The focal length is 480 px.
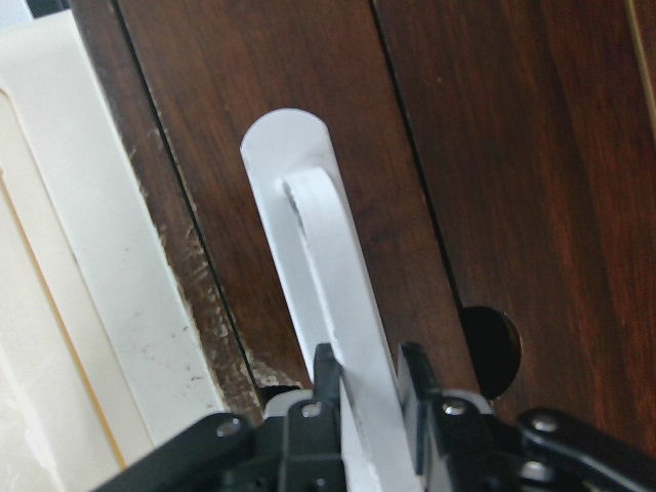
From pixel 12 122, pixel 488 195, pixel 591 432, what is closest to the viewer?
pixel 591 432

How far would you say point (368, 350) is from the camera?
0.447 ft

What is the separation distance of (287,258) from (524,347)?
10.2cm

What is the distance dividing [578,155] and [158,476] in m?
0.177

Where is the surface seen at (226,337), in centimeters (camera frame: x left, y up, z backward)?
(3.8, -3.3, -16.7)

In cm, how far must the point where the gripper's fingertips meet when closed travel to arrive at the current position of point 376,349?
2.4

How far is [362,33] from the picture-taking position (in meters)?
0.166

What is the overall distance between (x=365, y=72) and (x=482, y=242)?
0.249 feet

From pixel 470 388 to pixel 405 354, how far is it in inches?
2.29

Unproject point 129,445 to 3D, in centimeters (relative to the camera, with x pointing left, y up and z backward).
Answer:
(7.4, -7.2, -17.0)

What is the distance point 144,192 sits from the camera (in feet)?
0.519

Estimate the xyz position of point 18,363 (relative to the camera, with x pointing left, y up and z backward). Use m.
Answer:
(0.107, -0.040, -0.161)

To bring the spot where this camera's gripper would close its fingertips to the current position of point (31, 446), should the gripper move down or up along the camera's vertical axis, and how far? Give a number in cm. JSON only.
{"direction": "down", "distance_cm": 3.1}

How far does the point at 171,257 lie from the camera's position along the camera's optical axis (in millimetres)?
161

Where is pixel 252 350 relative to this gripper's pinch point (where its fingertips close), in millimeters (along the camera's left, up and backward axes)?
(41, 2, -10)

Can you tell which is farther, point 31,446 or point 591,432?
point 31,446

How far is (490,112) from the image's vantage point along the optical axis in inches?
6.97

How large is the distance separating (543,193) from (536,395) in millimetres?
81

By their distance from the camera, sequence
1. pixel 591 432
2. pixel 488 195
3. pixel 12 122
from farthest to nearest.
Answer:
pixel 488 195
pixel 12 122
pixel 591 432

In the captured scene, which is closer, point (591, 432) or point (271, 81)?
point (591, 432)

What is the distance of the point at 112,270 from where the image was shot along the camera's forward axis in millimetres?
163

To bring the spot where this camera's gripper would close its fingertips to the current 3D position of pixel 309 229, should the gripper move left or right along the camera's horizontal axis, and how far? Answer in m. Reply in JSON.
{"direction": "left", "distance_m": 0.019}

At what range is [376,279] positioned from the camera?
17.6 centimetres

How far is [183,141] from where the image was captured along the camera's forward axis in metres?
0.158

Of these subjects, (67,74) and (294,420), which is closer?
(294,420)

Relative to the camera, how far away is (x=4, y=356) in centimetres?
16.0

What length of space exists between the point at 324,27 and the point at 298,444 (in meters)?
0.133
